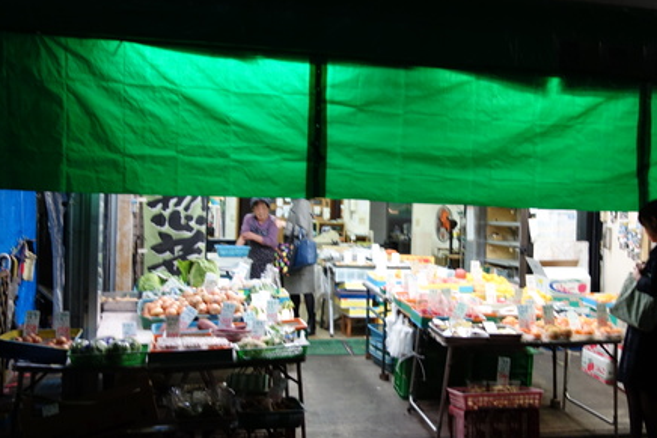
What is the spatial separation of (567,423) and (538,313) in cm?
132

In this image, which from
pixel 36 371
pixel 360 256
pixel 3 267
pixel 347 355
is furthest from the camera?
pixel 360 256

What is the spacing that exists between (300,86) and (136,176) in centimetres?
163

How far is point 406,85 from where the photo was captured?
274 inches

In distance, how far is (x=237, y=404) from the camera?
658cm

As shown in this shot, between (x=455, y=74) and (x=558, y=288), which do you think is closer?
(x=455, y=74)

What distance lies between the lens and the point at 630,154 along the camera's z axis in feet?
24.0

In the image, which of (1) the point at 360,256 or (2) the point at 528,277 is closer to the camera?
(2) the point at 528,277

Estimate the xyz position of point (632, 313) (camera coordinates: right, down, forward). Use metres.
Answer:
(2.83, 0.89, 6.66)

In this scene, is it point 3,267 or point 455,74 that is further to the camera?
point 3,267

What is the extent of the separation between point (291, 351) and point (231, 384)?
0.83 metres

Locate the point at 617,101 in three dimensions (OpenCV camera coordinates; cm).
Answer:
(291, -119, 723)

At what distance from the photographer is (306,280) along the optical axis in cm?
1238

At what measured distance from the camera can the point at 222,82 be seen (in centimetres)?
672

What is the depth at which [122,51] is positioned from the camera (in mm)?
6577

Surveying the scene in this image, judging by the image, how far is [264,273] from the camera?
11.5 m

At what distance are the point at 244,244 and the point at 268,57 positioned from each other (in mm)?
5609

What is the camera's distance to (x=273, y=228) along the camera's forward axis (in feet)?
39.2

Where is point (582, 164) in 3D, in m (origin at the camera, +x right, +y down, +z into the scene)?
(2.55, -0.55, 7.23)

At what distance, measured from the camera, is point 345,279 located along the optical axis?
43.8 ft

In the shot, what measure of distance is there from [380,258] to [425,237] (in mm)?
5143

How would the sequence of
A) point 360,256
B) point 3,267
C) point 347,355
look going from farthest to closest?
point 360,256 > point 347,355 > point 3,267

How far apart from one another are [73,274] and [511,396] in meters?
4.21
